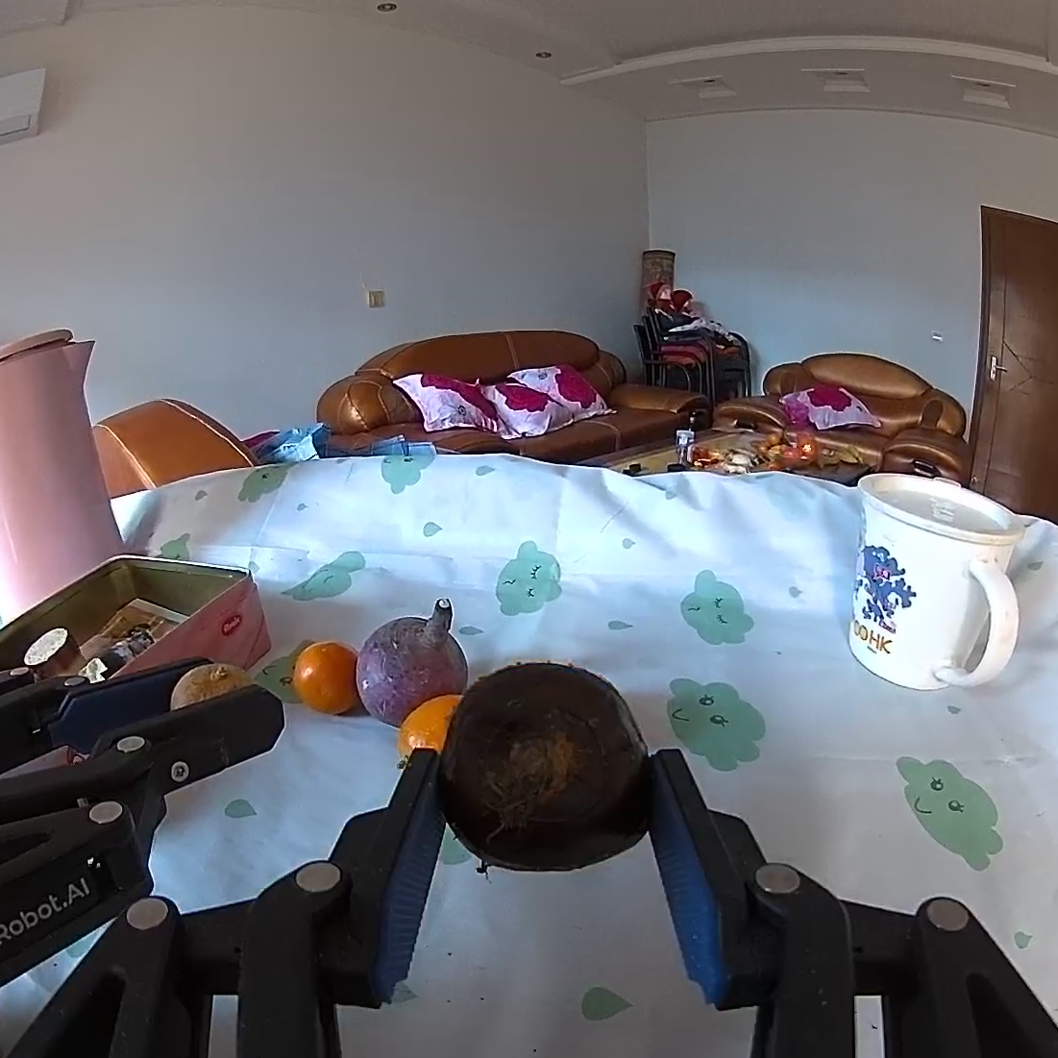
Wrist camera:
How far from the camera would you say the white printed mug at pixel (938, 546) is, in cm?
23.2 centimetres, roughly.
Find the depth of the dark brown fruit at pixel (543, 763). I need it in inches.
4.2 inches or so.
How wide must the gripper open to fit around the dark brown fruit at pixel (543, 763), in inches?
About 1.6 inches.
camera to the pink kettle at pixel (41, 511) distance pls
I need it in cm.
33.0 centimetres from the camera.
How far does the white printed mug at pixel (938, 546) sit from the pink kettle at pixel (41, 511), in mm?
Best guess: 585 millimetres.
